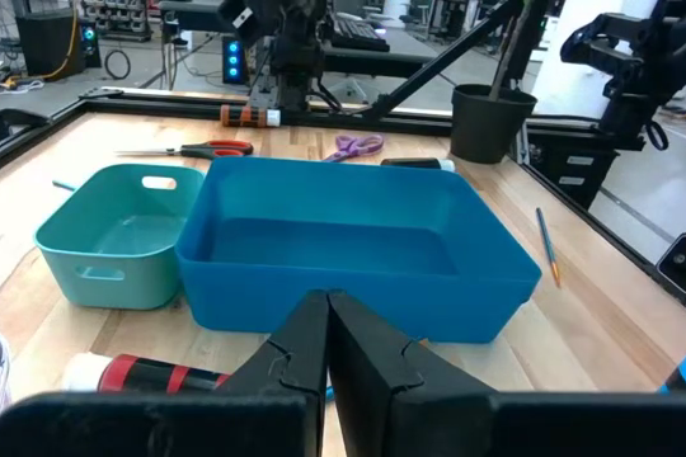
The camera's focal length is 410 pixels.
In the end effector's frame, what's the up/down move from the current aim to the white cap at (x=87, y=366)? Down: 9.9 centimetres.
What about the small teal basket at (x=106, y=239), within 56 centimetres of the jaw tips? Yes.
What side-to-side motion aligns the claw with the white cap at (x=87, y=366)? Left: 12.8 centimetres.
How far must you still advance to be level with the white cap at (x=87, y=366)? Approximately 9.9 centimetres.
